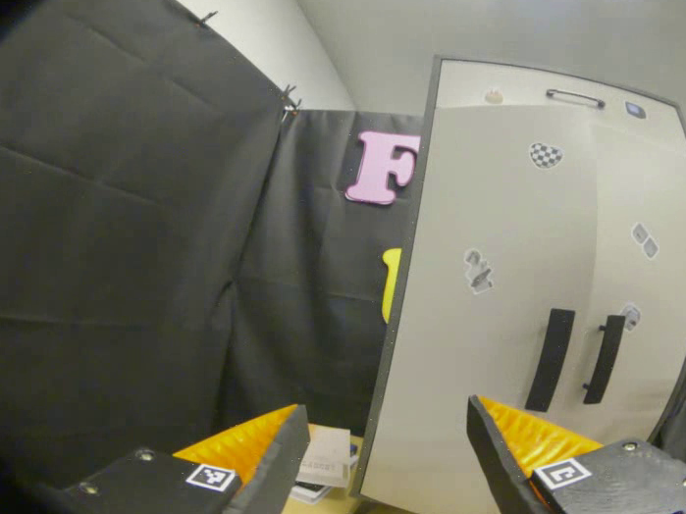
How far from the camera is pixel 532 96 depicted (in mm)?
435

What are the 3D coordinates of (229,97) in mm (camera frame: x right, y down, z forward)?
(-433, -647, 952)

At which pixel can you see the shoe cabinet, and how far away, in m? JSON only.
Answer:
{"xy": [534, 284], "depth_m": 0.369}

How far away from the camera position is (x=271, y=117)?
1187 millimetres

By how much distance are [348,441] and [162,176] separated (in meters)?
1.022

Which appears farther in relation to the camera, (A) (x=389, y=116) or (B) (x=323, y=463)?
(A) (x=389, y=116)

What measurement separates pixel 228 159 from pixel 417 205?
0.815 metres

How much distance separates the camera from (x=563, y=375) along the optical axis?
1.050 ft

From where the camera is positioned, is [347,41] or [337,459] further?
[347,41]

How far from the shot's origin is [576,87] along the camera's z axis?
0.394 m

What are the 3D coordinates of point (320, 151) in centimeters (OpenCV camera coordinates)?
(-9.9, -48.2, 120.1)

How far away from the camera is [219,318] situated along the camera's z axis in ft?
3.381

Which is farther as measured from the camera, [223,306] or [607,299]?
[223,306]

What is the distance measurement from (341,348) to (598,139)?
98.4 centimetres

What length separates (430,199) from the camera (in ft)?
1.523

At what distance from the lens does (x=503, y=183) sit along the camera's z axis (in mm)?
414

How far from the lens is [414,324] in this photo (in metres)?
0.438

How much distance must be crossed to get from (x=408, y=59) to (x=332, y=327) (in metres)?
2.152
